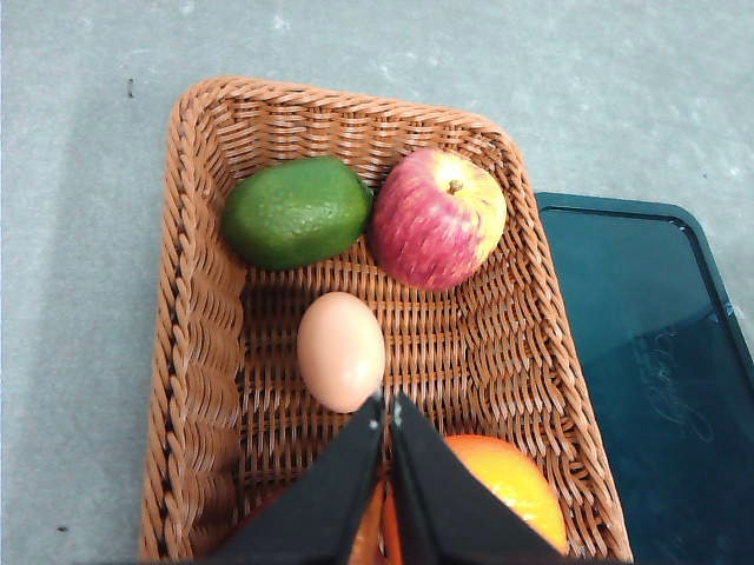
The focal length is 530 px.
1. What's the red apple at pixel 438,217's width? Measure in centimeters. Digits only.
6.9
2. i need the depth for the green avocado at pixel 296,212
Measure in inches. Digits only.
10.3
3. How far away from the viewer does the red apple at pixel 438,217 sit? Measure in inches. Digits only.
10.5
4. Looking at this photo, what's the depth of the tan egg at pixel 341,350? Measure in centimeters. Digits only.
25.3
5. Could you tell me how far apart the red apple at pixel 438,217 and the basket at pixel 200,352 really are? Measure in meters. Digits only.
0.128
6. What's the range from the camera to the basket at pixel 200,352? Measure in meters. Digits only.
0.231
